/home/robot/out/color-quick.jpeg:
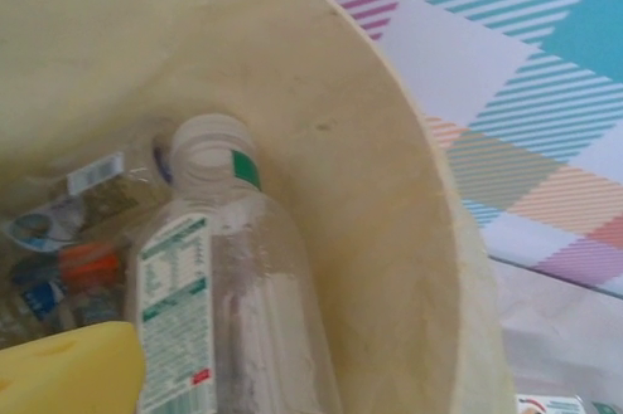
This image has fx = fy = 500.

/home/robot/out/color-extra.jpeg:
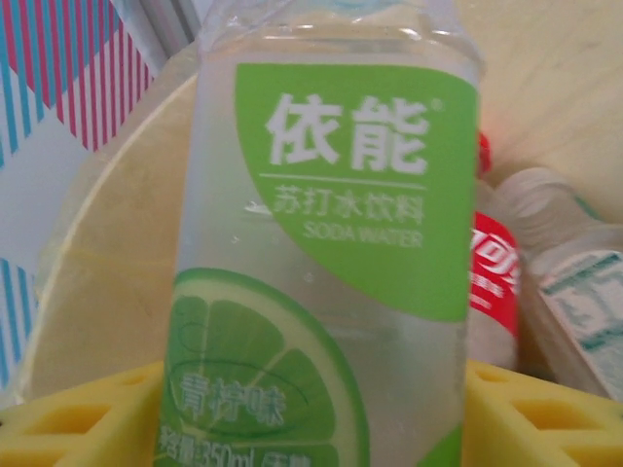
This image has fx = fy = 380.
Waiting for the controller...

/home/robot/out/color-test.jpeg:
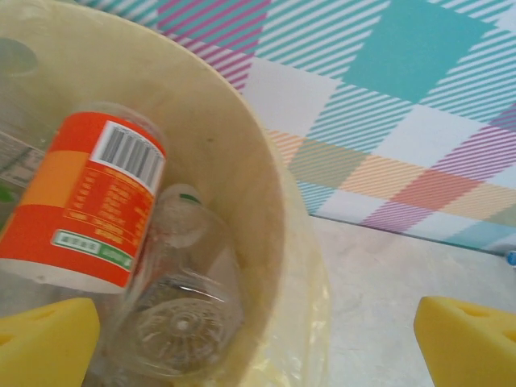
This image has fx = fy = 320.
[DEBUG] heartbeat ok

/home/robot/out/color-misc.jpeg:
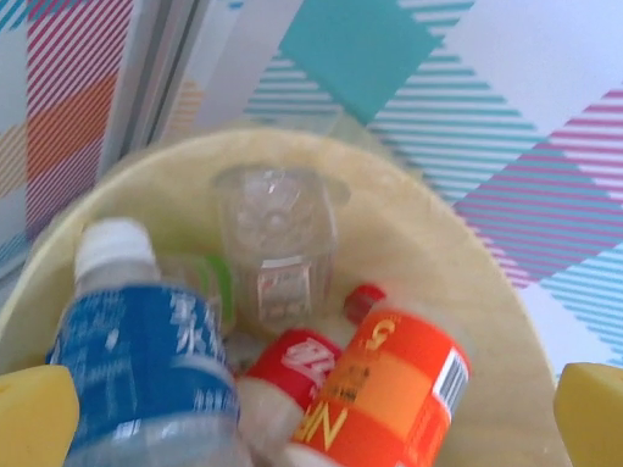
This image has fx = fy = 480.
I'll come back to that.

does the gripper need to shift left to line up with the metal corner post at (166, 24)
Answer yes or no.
yes
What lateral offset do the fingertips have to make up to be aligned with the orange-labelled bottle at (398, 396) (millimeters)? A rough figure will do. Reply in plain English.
About 35mm right, I think.
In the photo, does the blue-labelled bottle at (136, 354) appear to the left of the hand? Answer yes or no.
yes
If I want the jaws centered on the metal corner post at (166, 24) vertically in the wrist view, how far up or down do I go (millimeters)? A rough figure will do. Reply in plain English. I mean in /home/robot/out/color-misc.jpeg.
Go 40mm up.
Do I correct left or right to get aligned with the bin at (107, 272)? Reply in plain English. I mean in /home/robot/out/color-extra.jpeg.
Left, I think.
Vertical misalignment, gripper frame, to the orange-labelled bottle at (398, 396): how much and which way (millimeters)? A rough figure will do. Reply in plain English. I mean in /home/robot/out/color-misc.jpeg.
Offset is 83mm down.
